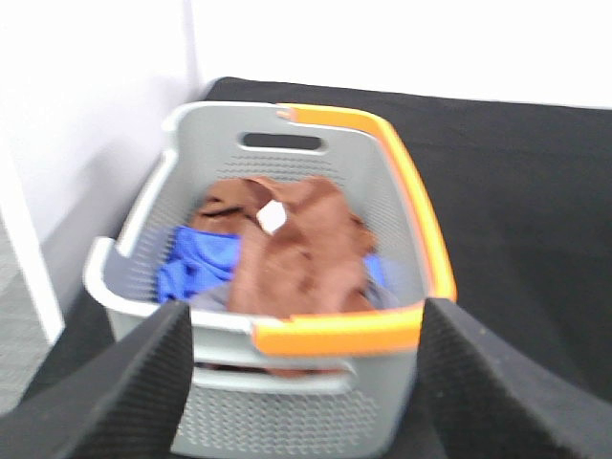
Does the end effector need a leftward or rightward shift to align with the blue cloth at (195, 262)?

Left

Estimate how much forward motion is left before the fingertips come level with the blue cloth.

~35.6 centimeters

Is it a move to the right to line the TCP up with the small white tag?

No

